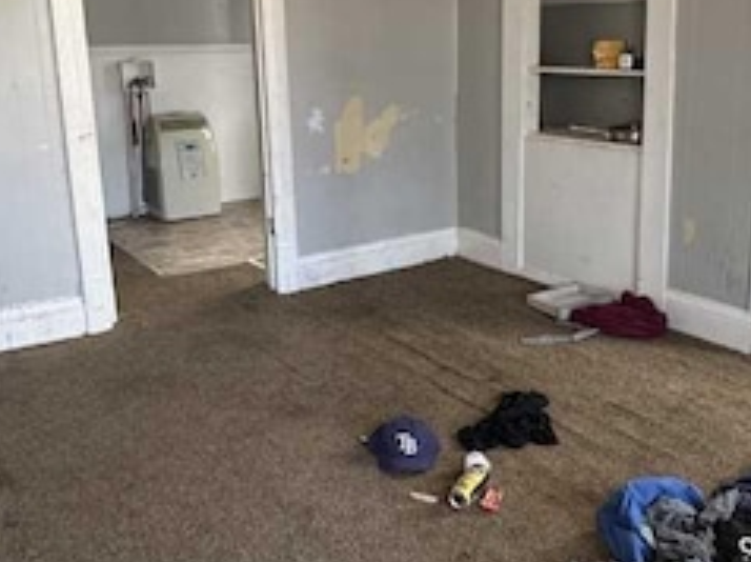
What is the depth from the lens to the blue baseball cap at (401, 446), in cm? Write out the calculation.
Edge pixels: (363, 446), (441, 446)
Real span across the view ~ 24.1 cm
Span in pixels = 441 - 363 = 78 px
Focal length ~ 780 px
Distance = focal length * real span / span in pixels = 780 * 24.1 / 78 = 241.0 cm
